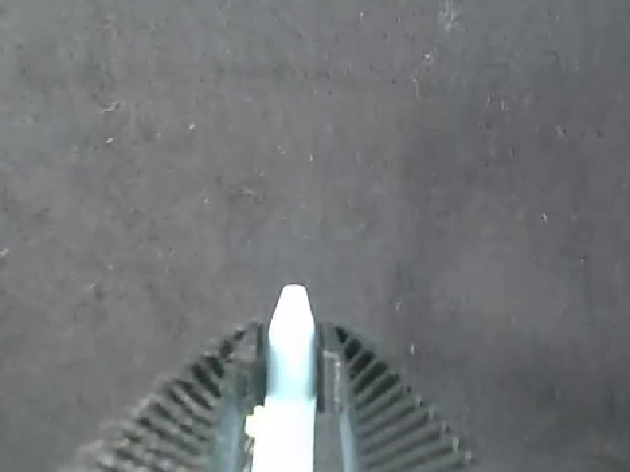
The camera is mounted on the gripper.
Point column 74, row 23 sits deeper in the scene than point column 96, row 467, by 88 millimeters.
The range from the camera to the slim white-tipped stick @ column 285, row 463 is 127 millimeters.
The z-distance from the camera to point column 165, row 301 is 183 millimeters.
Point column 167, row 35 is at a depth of 173 millimeters.
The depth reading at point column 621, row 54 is 165 millimeters.
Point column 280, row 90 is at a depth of 172 millimeters.
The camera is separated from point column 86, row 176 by 180 millimeters.
